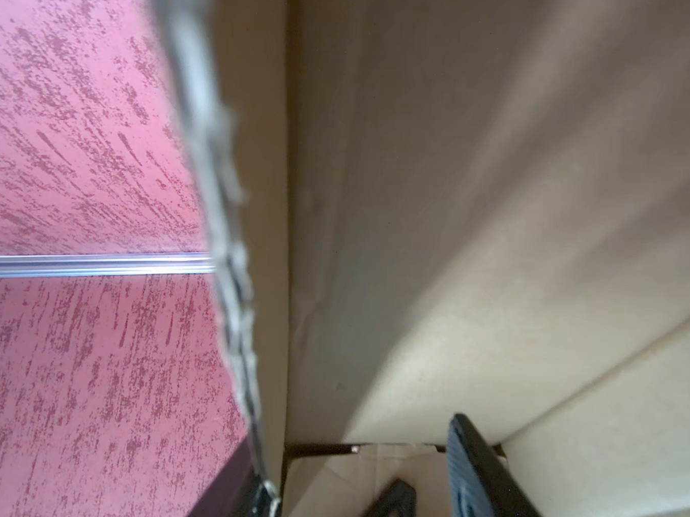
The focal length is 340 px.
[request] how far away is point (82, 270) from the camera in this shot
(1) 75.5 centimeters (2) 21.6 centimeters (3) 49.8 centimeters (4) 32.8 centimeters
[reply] (1) 75.5 centimeters
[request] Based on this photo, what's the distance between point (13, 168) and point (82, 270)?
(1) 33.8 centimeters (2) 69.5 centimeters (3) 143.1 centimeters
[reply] (1) 33.8 centimeters
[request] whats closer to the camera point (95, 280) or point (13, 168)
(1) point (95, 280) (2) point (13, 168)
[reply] (2) point (13, 168)
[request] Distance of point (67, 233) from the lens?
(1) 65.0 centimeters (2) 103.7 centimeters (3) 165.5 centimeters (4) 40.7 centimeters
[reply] (1) 65.0 centimeters
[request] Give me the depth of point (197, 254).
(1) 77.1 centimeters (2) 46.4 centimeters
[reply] (1) 77.1 centimeters
